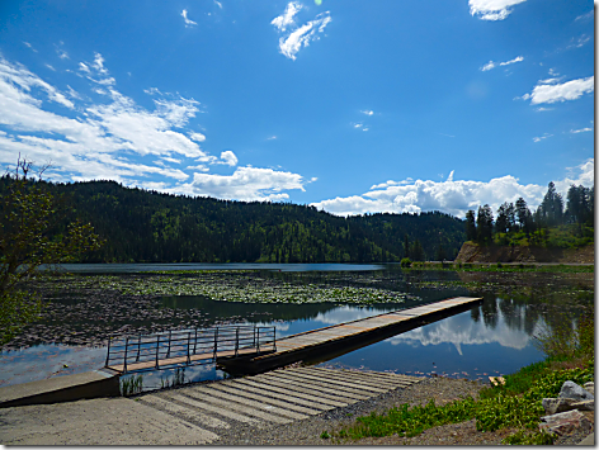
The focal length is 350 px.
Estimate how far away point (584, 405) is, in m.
5.455
